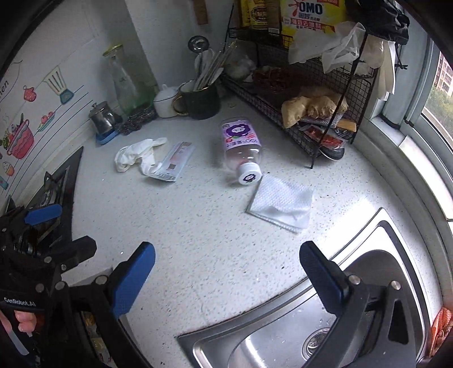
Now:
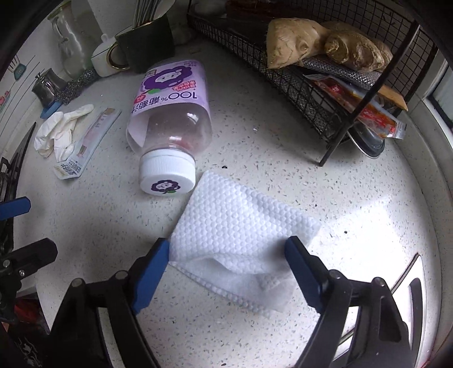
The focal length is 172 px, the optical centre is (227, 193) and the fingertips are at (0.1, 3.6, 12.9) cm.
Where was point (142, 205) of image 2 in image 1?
[230, 191]
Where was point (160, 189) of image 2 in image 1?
[247, 179]
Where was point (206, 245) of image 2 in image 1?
[269, 202]
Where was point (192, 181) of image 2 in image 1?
[259, 176]
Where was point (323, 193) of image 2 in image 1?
[314, 180]
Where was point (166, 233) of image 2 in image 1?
[248, 201]
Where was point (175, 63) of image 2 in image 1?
[238, 121]
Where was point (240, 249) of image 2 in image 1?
[284, 202]
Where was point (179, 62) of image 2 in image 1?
[239, 121]
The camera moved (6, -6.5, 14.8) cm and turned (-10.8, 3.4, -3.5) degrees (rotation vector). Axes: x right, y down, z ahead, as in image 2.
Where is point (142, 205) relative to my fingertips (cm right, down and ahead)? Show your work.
In image 1: (230, 191)
Lens distortion: too large to triangulate
Estimated depth ≈ 12.7 cm
Right of the camera ≈ -6.8 cm
Down from the camera ≈ 0.9 cm
From the fingertips = (right, down, depth) − fingertips = (-6.8, 0.9, 12.7) − (0.1, 3.6, 12.9) = (-6.9, -2.7, -0.2) cm
Between the fingers? no
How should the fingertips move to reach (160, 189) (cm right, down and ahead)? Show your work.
In image 1: (247, 179)
Lens distortion: small
With the camera's turn undone = (247, 179) rotated by (10.8, -3.4, 3.5) degrees = (239, 147)
Disparity in x = 239 − 160 = 79 px
Pixels from centre = 239 − 227 = 12 px
Depth = (focal length × move right − pixels from centre × move ahead) / disparity = (172 × 6 − 12 × 14.8) / 79 = (1032 − 177.6) / 79 = 854.4 / 79 = 10.8 cm
Right of the camera ≈ -4.4 cm
Down from the camera ≈ -0.3 cm
From the fingertips = (right, down, depth) − fingertips = (-4.4, -0.3, 10.8) − (0.1, 3.6, 12.9) = (-4.5, -3.9, -2.1) cm
Between the fingers? no
